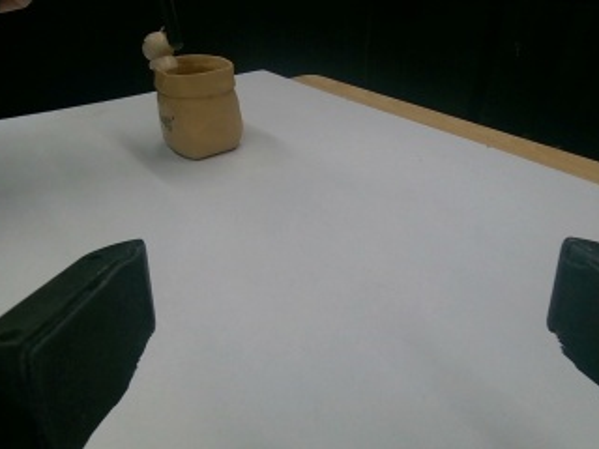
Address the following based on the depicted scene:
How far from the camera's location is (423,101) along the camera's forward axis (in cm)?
155.6

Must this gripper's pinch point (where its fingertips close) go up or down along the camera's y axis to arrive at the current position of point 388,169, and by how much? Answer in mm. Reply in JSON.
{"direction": "up", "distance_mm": 56}

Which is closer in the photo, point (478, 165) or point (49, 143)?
point (478, 165)

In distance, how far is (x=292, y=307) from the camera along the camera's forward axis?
22.5cm

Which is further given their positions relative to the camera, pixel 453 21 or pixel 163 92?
pixel 453 21

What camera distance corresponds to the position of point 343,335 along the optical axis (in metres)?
0.208

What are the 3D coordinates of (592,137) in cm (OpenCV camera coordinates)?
(128.0, -38.0, 172.4)

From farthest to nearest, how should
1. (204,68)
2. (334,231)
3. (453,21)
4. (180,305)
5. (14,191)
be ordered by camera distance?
(453,21)
(204,68)
(14,191)
(334,231)
(180,305)

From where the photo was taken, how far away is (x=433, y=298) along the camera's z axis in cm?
22.8

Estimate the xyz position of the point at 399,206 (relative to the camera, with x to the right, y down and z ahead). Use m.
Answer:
(0.077, -0.014, 0.311)

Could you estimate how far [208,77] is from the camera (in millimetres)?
345

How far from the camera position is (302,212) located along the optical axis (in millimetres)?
306

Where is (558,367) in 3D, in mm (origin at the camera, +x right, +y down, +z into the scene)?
(123, 68, 188)

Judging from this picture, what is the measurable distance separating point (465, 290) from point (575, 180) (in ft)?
0.632

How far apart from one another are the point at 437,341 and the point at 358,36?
1.510m

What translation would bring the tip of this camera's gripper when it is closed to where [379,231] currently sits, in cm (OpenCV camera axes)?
(4.4, -0.2, 17.3)

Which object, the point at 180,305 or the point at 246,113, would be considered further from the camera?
the point at 246,113

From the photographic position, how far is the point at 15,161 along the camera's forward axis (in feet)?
1.254

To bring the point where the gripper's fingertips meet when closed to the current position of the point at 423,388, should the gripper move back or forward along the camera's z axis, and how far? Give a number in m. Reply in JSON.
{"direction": "forward", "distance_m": 0.070}

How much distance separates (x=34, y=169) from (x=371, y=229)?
0.303m

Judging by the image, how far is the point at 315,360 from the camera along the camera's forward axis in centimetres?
19.6

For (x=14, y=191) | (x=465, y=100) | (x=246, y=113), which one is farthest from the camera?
(x=465, y=100)

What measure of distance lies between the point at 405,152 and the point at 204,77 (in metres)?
0.196

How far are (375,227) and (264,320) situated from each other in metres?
0.112

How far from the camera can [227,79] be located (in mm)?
357

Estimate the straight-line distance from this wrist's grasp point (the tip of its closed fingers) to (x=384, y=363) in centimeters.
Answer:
10.5

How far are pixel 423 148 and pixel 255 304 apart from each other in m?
0.258
